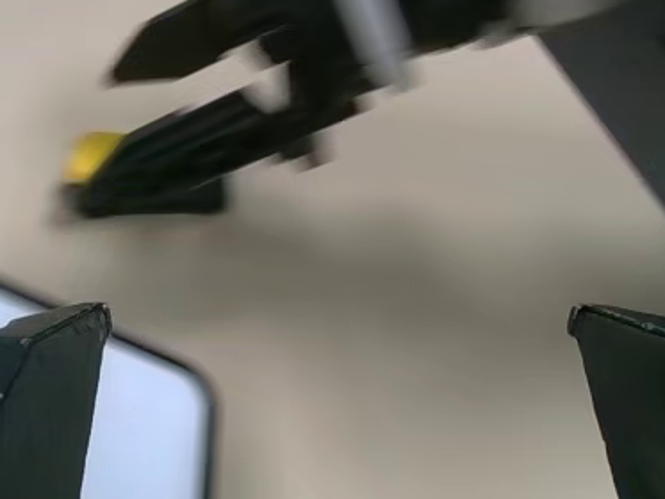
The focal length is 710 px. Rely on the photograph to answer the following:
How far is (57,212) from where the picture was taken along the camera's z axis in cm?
29.3

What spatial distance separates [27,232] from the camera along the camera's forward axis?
0.284 m

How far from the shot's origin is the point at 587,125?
34.9 cm

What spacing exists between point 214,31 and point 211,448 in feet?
0.496

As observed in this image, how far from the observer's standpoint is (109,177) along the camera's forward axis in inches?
10.16

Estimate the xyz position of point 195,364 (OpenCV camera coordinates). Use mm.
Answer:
(-46, 39, 234)

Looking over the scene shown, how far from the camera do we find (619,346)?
9.4cm

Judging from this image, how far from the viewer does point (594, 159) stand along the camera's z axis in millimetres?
330

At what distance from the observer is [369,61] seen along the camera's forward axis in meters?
0.216

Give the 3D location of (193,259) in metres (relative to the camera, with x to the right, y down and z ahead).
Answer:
(-0.055, 0.004, 0.274)

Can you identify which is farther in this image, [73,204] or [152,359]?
[73,204]

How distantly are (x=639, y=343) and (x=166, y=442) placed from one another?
139 millimetres

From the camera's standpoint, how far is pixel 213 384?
0.747ft

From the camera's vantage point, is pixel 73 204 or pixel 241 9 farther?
pixel 73 204

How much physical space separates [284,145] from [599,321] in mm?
163

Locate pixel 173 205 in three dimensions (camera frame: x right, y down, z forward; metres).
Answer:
(-0.066, -0.018, 0.291)

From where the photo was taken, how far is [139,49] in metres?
0.264

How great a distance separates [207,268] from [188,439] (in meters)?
0.086

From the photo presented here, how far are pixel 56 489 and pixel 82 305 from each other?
1.20 inches
